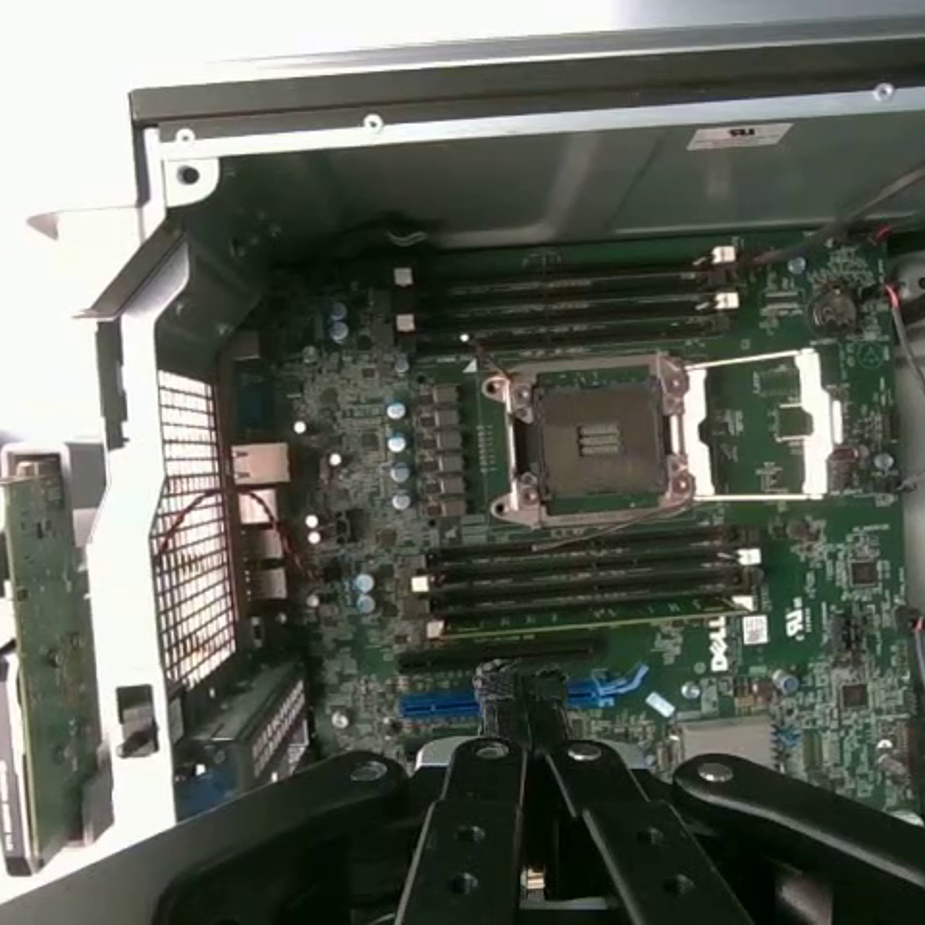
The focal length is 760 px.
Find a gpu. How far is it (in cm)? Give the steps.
Pixel: (51, 654)
Edges: (39, 457), (68, 842)
Apparent size = √((68 − 39)² + (842 − 457)²) = 386 px
Real size ≈ 16.3 cm
Distance from the camera = focal length × real size / apparent size = 760 × 16.3 / 386 = 32.1 cm
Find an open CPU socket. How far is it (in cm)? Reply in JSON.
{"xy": [598, 442], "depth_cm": 35.1}
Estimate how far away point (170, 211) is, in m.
0.203
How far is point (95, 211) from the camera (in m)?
0.200
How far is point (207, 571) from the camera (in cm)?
28.9
